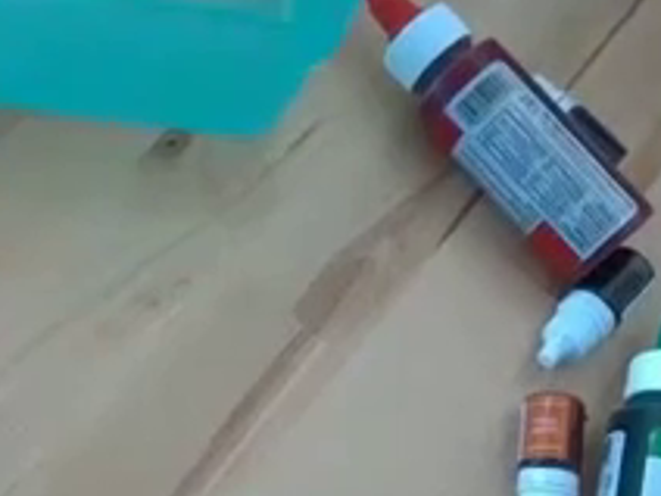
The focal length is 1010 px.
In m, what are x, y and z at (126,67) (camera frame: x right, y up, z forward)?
(-0.055, 0.048, 0.283)

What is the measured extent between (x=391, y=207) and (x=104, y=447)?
0.384 ft

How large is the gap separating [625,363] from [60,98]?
190 millimetres

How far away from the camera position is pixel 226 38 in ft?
0.88

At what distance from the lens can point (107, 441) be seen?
270mm

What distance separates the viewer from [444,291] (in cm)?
31.5

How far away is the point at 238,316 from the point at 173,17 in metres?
0.09

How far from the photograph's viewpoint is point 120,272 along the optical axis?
29.2 cm

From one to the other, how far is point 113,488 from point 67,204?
3.31 inches

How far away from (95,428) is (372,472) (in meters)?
0.08

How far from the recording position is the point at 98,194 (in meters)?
0.30

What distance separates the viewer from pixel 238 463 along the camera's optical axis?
276 millimetres

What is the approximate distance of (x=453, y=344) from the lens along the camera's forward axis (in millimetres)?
308

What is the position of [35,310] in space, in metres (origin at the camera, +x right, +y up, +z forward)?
(-0.081, -0.018, 0.281)

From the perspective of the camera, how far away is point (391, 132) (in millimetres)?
336

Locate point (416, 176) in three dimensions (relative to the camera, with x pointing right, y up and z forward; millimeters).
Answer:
(28, 22, 331)

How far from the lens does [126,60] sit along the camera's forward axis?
10.99 inches

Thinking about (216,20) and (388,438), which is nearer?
(216,20)

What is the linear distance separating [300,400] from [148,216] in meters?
0.07
